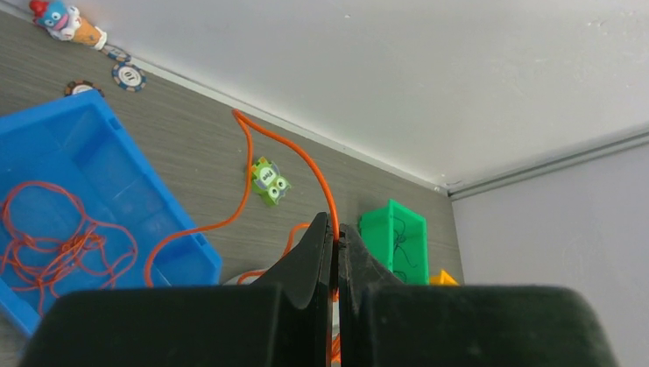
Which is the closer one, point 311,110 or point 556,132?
point 311,110

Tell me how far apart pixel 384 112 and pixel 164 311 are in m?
0.680

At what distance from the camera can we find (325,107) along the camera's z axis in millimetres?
662

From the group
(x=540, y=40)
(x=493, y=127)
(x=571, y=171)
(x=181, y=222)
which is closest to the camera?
(x=181, y=222)

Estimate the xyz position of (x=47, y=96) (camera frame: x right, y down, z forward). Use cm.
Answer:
(-30.4, -9.6, 42.7)

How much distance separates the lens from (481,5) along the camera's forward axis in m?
0.467

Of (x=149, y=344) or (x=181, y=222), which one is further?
(x=181, y=222)

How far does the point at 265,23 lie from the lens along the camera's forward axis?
48.0 cm

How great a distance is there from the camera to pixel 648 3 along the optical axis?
470mm

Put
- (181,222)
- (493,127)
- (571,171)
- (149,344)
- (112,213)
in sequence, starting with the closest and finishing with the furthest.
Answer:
(149,344), (181,222), (112,213), (493,127), (571,171)

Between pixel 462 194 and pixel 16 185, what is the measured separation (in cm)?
97.4

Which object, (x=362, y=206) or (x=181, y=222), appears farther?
(x=362, y=206)

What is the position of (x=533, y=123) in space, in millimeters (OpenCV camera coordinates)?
(427, -123, 745)

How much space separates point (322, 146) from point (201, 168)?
26.3 cm

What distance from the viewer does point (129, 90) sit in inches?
19.44

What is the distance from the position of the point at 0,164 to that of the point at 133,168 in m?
0.109

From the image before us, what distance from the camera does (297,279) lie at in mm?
83

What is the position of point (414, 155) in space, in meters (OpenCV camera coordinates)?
(0.208, -0.064, 0.860)

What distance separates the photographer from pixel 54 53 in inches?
17.52

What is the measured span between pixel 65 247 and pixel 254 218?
23.8cm

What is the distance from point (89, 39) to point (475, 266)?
3.160ft

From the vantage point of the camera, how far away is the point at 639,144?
0.790 meters

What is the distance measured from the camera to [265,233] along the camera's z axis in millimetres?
577
